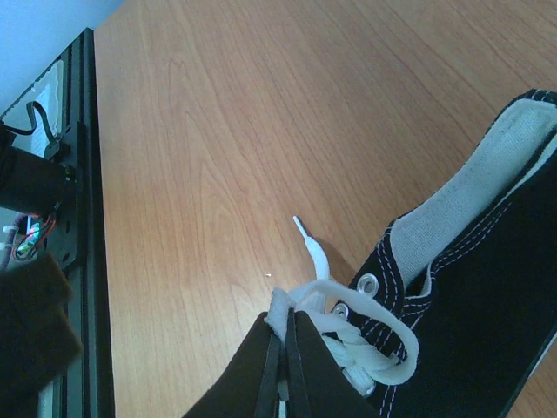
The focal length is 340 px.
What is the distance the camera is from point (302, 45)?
271mm

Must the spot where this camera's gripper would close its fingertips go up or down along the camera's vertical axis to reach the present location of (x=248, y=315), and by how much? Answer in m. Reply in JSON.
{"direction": "down", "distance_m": 0.035}

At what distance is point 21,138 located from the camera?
19.87 inches

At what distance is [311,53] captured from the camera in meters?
0.263

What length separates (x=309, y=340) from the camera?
71 millimetres

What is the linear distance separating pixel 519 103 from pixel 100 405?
1.056ft

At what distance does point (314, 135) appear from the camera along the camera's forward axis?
23.7 centimetres

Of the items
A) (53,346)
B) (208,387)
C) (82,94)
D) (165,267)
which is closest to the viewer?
(208,387)

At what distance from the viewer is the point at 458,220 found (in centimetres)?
13.6

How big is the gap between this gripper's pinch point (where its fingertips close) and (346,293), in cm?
3.5

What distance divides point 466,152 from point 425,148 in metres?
0.021

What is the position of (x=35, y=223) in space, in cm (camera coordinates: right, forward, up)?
(-28.9, 40.1, -1.8)

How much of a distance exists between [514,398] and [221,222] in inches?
7.59

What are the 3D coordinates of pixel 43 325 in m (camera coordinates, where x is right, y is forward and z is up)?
(-0.054, 0.077, -0.027)

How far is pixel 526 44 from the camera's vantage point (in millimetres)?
184

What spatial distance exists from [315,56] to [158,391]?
269 millimetres

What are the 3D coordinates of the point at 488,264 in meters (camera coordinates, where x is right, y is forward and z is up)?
(0.082, 0.133, -0.022)

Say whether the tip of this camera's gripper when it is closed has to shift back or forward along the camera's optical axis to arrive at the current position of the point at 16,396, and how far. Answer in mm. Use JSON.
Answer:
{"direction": "back", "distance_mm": 20}

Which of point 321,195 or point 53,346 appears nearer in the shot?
point 53,346

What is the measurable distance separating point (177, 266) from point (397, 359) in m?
0.189

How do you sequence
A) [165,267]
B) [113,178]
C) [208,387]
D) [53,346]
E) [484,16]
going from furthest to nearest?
[113,178]
[165,267]
[484,16]
[53,346]
[208,387]

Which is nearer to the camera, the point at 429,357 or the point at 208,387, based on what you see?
the point at 208,387

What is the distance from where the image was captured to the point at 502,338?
126mm

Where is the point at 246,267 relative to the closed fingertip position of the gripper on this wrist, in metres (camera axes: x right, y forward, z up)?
(-0.023, 0.134, -0.006)

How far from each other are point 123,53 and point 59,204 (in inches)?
8.14

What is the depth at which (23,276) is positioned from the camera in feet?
0.230

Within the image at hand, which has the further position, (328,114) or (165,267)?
(165,267)
